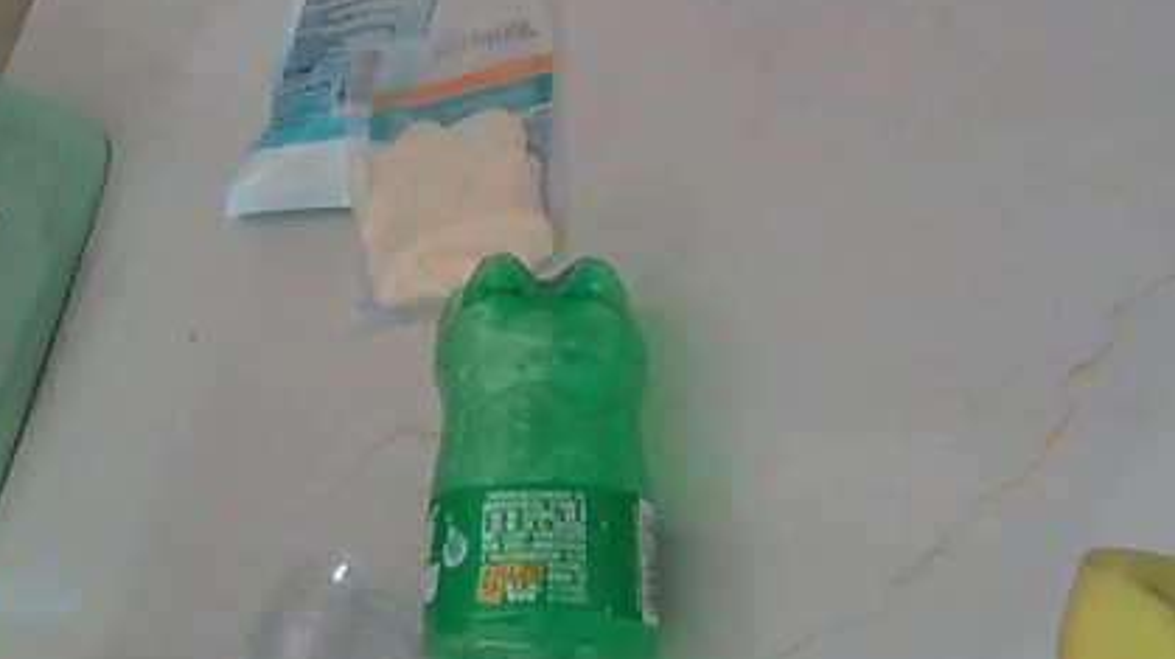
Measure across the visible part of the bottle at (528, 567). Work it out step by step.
Real span ≈ 5.8 cm
Edges: (427, 567), (654, 567)
Span in pixels = 654 − 427 = 227 px
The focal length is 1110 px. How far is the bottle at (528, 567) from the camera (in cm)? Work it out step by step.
Depth = focal length × real span ÷ span in pixels = 1110 × 5.8 ÷ 227 = 28.4 cm
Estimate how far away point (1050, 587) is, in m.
0.250
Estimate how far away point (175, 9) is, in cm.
59.6
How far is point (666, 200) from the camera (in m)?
0.356
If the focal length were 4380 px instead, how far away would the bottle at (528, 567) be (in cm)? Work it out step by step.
Depth = focal length × real span ÷ span in pixels = 4380 × 5.8 ÷ 227 = 111.9 cm
